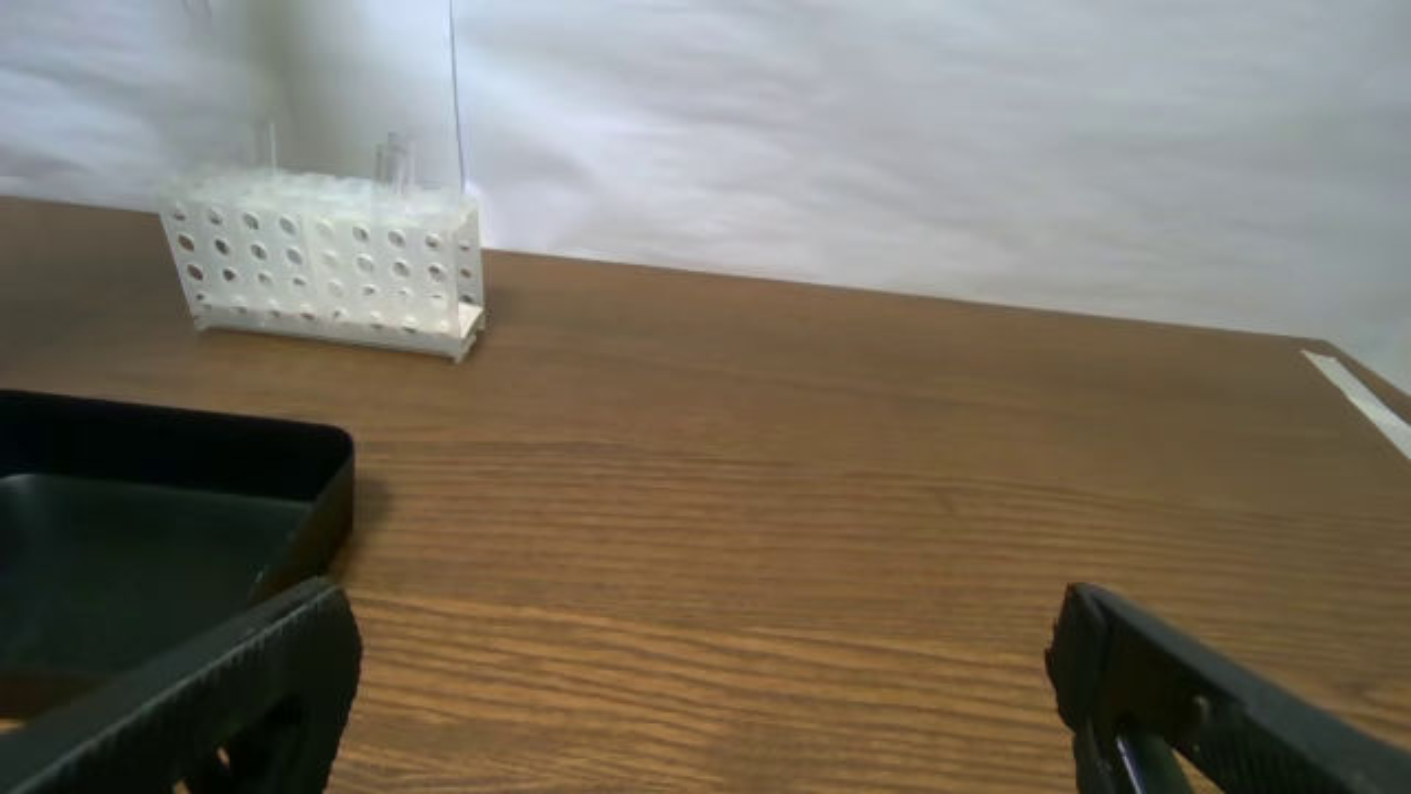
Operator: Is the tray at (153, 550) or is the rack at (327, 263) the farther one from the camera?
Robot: the rack
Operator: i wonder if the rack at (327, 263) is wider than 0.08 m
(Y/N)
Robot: Y
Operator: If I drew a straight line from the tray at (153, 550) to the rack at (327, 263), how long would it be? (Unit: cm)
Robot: 20.1 cm
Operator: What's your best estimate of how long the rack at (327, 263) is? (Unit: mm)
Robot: 191 mm
